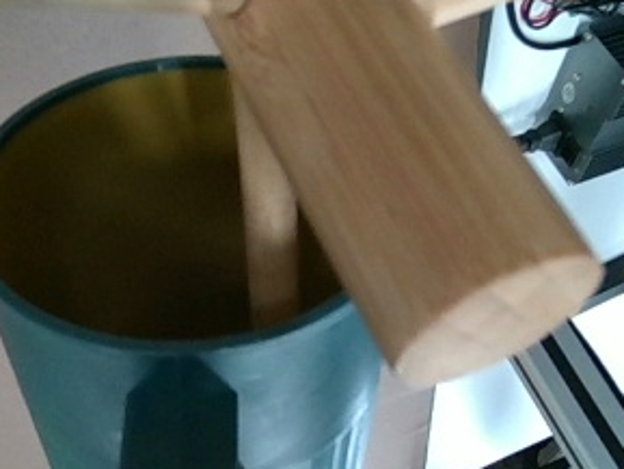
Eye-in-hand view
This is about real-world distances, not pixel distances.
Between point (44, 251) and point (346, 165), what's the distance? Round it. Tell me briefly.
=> Close to 0.10 meters.
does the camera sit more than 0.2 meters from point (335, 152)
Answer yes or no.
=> No.
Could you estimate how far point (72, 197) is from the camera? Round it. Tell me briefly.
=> 0.18 meters, roughly.
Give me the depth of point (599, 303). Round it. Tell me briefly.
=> Estimated at 1.06 meters.
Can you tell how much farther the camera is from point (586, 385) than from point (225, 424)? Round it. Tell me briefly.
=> 0.44 meters behind.
